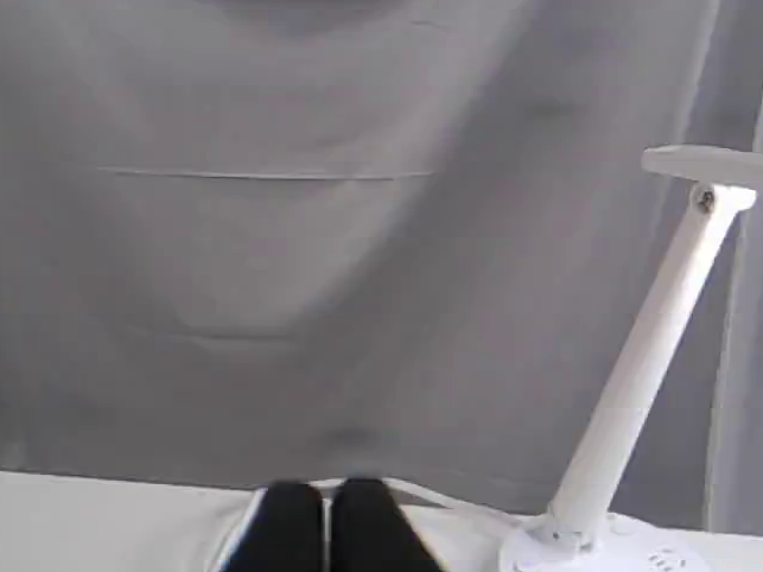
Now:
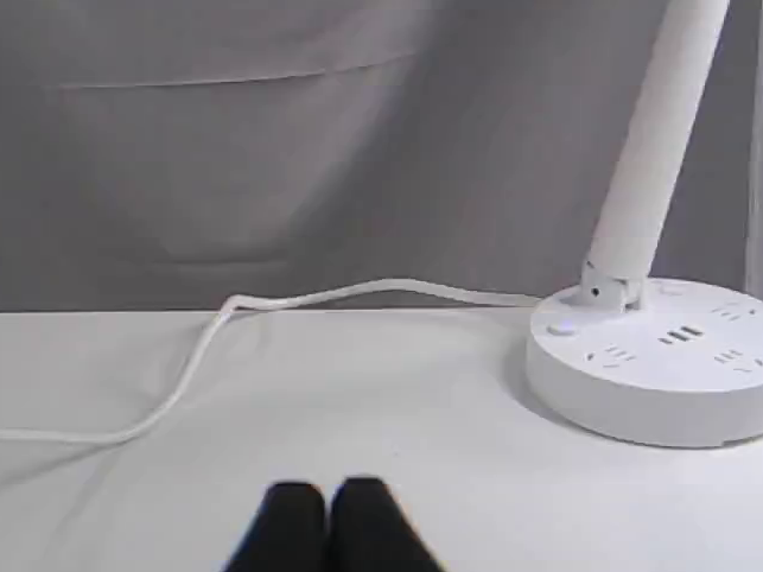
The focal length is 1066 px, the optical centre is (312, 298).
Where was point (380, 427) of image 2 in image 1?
out of view
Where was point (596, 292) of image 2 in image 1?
[556, 536]
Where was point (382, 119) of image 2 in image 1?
[395, 226]
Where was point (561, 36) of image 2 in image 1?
[566, 169]
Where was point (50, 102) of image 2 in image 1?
[90, 182]
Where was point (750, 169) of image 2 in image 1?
[729, 304]
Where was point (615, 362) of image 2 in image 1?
out of view
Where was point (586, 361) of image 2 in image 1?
out of view
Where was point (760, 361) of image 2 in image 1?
out of view
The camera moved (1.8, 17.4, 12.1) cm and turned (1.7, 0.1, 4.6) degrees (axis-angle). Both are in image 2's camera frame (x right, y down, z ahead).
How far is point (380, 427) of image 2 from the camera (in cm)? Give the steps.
Match in image 1: out of view, so can't triangulate
Depth by eye ~ 56.8 cm
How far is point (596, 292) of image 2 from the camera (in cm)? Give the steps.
Match in image 1: (556, 536)
Lens distortion: small
Without the rotation = (556, 536) rotated by (-1.7, -0.1, -4.6) degrees = (575, 549)
Parallax in y = 549 - 292 = 257 px
Pixels from centre = 549 - 298 = 251 px
Depth = (focal length * move down - pixels from centre * move ahead) / parallax = (1066 * 17.4 - 251 * 12.1) / 257 = (18548.4 - 3037.1) / 257 = 15511.3 / 257 = 60.4 cm
